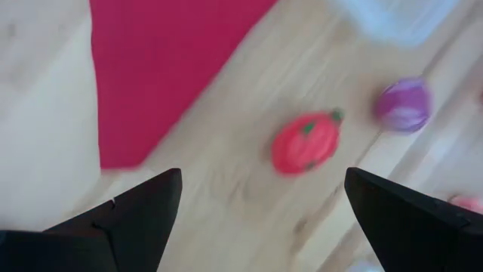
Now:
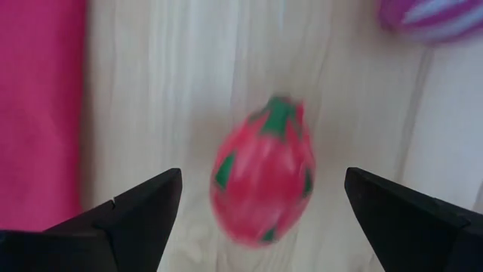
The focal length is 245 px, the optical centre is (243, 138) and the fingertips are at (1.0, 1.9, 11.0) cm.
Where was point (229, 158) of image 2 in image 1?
[313, 125]
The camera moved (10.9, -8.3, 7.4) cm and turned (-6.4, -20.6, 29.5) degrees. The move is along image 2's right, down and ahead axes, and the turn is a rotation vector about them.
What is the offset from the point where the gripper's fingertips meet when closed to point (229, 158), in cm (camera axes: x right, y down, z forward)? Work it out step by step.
In image 1: (313, 125)
Lens distortion: small
Without the rotation = (313, 125) rotated by (6.4, 20.6, -29.5) degrees = (395, 28)
Parallax in x = 395 - 229 = 166 px
Pixels from centre = 395 - 243 = 152 px
Depth = (focal length * move right - pixels from centre * move ahead) / parallax = (245 * 10.9 - 152 * 7.4) / 166 = (2670.5 - 1124.8) / 166 = 1545.7 / 166 = 9.3 cm
Right of the camera = (x - centre x) * depth / focal length = (229 - 243) * 9.3 / 245 = -0.5 cm
Down from the camera = (y - centre y) * depth / focal length = (158 - 138) * 9.3 / 245 = 0.8 cm
Offset = (right, down, depth) - fingertips = (-0.5, 0.8, 9.3) - (1.0, 1.9, 11.0) = (-1.5, -1.1, -1.7) cm
Would closing now pinch that exact spot? maybe
